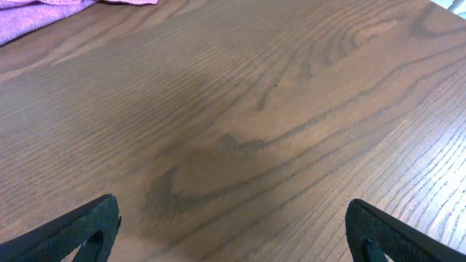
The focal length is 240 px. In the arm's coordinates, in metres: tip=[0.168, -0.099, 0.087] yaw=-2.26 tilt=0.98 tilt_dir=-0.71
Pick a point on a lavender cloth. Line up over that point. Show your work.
Lavender cloth: at (26, 14)
Going straight down, the gripper lands at: (226, 244)
Gap right in the image ≈ -0.235 m
Gap up in the image ≈ 0.233 m
Image right, in the arm's axes = (cos(yaw), sin(yaw)) = (cos(-2.26), sin(-2.26)) = (-0.636, -0.772)
Image up, in the arm's axes = (-sin(yaw), cos(yaw)) = (0.772, -0.636)
Move = gap right · image right + gap up · image up = -0.235 · (-0.636, -0.772) + 0.233 · (0.772, -0.636) = (0.329, 0.033) m
New position = tip + move = (0.168, -0.099) + (0.329, 0.033) = (0.497, -0.066) m
Length of the move = √(0.329² + 0.033²) = 0.331 m
Lined up to begin with (within 0.02 m)? 0.331 ≥ 0.02, so no
